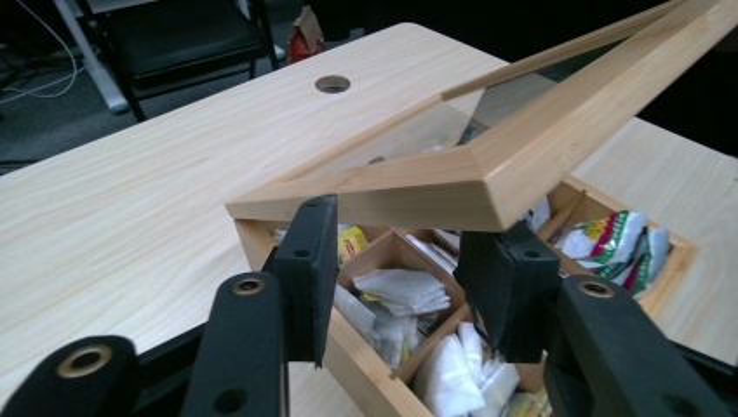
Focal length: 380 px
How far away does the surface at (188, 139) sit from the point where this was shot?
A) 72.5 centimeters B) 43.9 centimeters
B)
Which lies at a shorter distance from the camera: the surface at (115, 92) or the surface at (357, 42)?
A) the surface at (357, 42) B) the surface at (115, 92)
A)
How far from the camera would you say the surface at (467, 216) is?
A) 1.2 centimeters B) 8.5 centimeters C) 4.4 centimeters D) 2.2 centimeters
B)
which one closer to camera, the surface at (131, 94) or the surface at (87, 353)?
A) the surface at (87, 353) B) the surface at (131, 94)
A)
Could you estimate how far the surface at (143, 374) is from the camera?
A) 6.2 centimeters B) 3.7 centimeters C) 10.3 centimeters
A)
